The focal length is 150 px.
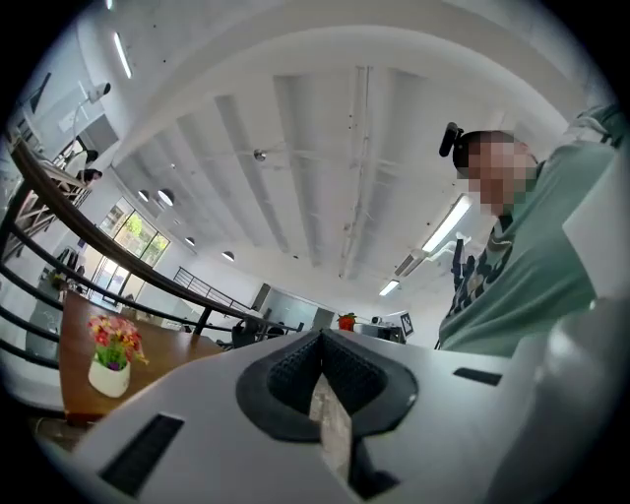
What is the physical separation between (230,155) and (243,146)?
45.9 cm

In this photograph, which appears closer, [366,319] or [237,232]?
[366,319]

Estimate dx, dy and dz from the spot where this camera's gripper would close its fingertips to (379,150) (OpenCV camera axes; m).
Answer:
(0.878, -1.567, 1.664)

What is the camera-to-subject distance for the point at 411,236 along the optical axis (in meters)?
2.800

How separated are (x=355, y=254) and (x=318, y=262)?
7.053 ft

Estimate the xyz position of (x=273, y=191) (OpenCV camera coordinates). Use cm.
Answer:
(-116.7, -169.5, 364.9)

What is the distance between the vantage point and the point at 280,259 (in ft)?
21.732

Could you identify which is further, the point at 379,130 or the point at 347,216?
the point at 347,216

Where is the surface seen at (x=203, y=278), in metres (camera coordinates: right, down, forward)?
(-5.484, 1.081, 6.079)

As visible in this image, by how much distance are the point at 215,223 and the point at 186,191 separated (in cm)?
192.6

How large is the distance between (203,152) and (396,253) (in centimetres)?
569.7

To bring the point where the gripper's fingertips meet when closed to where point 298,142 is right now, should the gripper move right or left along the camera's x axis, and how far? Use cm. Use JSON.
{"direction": "left", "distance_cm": 33.8}

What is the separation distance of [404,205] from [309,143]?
1.970m

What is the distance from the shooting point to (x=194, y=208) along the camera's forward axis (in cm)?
498.6

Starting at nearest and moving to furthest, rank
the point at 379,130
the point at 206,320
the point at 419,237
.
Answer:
the point at 206,320
the point at 379,130
the point at 419,237

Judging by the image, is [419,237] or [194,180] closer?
[419,237]

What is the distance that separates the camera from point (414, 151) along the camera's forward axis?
156.2 centimetres

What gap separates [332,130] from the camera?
6.177 ft

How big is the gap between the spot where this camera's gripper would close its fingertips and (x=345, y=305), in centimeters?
581.1

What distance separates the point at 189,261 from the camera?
6.458 m

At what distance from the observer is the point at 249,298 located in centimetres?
584.8

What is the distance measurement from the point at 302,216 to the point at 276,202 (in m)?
0.952

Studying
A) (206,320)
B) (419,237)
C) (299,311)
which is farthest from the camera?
(299,311)

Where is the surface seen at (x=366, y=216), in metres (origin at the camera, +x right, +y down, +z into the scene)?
(0.995, -0.802, 2.870)

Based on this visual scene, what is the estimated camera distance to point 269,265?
6.513m

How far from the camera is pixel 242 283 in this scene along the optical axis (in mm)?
6109

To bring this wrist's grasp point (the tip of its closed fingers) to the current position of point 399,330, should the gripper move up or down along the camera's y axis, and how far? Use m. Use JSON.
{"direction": "down", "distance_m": 0.115}
